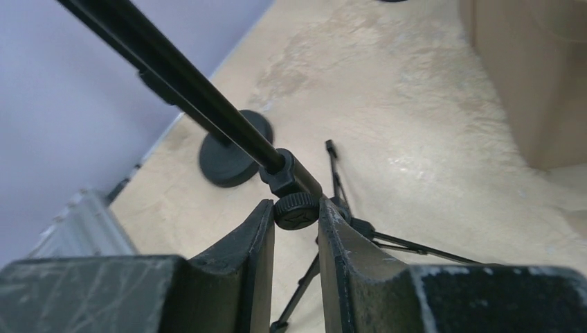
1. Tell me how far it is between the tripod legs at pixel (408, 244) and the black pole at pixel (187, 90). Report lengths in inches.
roughly 8.6 inches
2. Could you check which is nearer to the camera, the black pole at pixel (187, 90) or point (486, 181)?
The black pole at pixel (187, 90), I think.
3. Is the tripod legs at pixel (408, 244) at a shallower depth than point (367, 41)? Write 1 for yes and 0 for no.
1
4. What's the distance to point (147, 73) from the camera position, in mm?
Its depth is about 275 millimeters.
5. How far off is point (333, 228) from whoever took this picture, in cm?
11.5 centimeters.
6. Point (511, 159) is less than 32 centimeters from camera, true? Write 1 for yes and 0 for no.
1
